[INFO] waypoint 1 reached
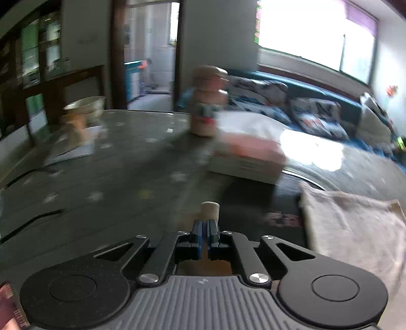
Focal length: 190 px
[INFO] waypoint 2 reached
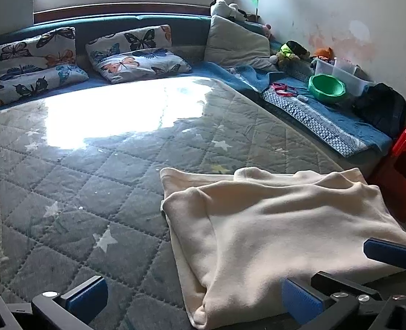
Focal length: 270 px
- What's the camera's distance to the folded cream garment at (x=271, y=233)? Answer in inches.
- Maybe 8.9 in.
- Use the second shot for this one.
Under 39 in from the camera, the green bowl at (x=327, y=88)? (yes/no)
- no
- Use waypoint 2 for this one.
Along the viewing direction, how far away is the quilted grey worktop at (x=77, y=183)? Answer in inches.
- Maybe 10.9 in.
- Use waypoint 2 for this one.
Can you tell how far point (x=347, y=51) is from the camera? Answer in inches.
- Around 71.0 in.
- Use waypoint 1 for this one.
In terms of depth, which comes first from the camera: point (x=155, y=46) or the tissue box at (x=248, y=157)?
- The nearer one is the tissue box at (x=248, y=157).
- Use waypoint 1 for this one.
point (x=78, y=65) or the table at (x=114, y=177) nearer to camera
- Going with the table at (x=114, y=177).
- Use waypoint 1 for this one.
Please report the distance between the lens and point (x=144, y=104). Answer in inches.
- 107.3 in, roughly.
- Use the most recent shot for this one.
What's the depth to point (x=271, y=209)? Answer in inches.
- Roughly 10.0 in from the viewpoint.
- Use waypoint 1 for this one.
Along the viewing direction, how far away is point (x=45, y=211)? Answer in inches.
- The camera is 7.9 in from point (x=45, y=211).
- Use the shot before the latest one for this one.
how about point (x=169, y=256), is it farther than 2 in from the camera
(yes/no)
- yes
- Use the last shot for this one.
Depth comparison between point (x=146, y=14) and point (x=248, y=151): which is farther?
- That would be point (x=146, y=14).
